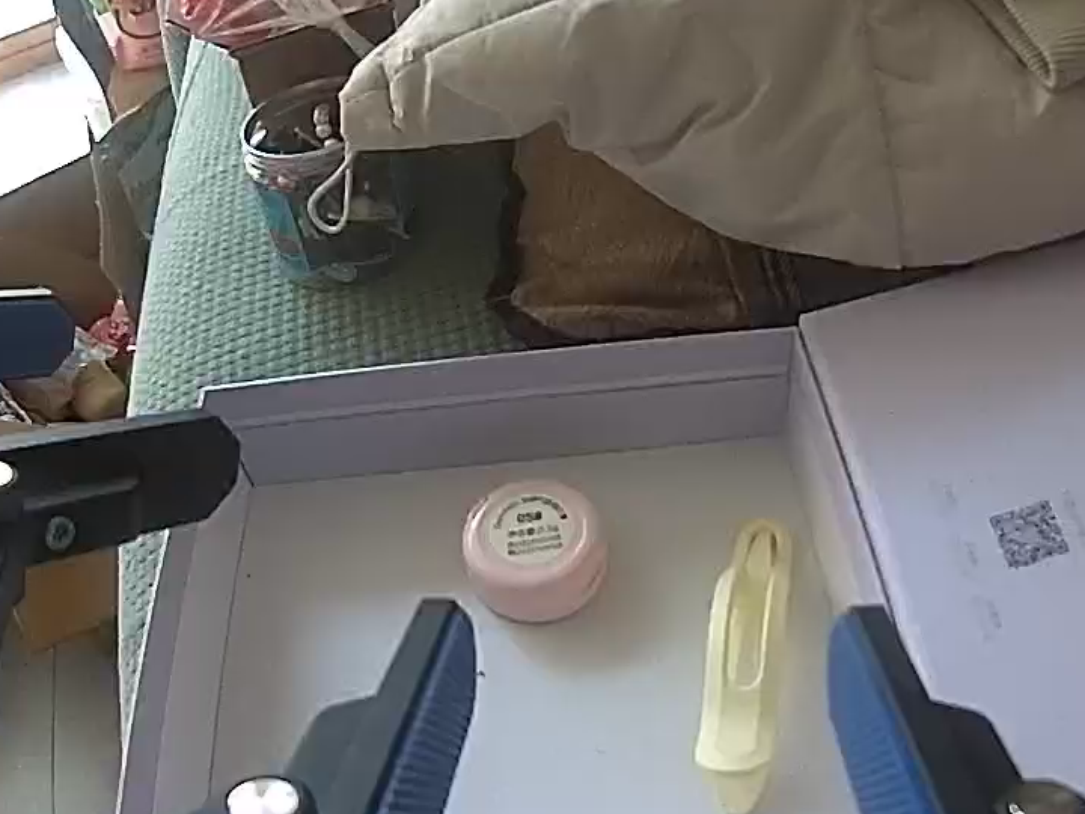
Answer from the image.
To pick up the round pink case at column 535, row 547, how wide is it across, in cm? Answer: 4.9
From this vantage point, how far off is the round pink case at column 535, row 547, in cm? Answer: 30.5
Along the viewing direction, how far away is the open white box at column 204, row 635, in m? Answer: 0.284
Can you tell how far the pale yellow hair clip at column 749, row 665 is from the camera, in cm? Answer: 26.2
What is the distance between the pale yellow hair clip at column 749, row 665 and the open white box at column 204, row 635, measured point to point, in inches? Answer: 7.2
